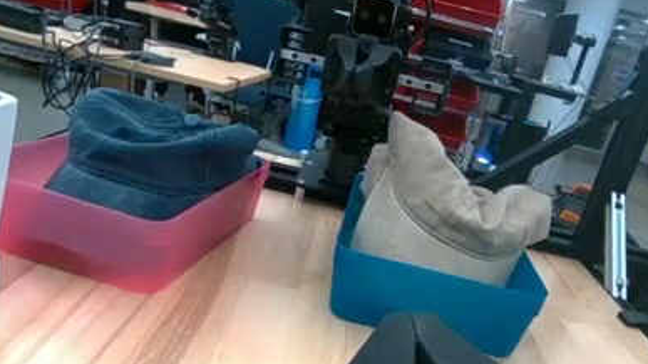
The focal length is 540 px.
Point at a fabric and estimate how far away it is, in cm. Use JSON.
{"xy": [154, 158], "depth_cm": 47.7}
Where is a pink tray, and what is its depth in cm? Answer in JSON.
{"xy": [133, 252], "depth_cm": 42.1}
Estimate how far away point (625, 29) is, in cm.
448.9
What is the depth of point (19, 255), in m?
0.45
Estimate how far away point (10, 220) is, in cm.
43.2
